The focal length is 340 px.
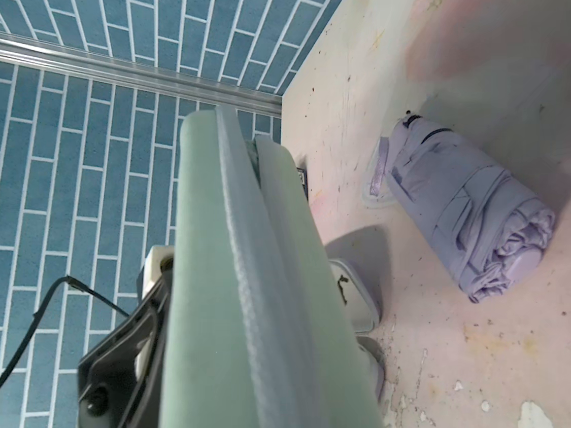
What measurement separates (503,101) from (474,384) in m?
0.186

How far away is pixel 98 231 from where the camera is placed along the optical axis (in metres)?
0.614

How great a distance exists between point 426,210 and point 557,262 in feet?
0.260

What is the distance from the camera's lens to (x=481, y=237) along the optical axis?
0.688 ft

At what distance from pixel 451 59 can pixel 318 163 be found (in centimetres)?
24.6

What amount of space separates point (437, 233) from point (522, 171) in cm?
6.2

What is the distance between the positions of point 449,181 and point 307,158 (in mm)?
350

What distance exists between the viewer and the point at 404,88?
1.178ft

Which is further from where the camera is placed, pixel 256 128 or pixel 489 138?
pixel 256 128

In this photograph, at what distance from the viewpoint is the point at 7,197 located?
1.893 ft

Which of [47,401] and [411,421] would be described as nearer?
[411,421]

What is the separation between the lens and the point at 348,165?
445 mm

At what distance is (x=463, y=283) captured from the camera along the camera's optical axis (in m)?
0.221

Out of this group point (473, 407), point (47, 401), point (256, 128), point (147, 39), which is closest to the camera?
point (473, 407)

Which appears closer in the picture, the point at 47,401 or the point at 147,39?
the point at 47,401

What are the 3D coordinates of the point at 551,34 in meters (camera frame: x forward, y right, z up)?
(0.229, 0.163, 0.102)

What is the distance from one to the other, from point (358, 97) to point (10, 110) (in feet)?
2.000

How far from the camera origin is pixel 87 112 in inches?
25.75

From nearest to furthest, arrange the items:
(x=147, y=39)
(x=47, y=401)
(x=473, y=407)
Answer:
(x=473, y=407) < (x=47, y=401) < (x=147, y=39)

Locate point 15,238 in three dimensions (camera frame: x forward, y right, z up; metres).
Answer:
(0.567, -0.468, -0.040)

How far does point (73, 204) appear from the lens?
2.003 feet

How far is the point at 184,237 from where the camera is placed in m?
0.083

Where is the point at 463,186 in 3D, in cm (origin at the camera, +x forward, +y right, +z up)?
(22.7, 11.3, 1.5)
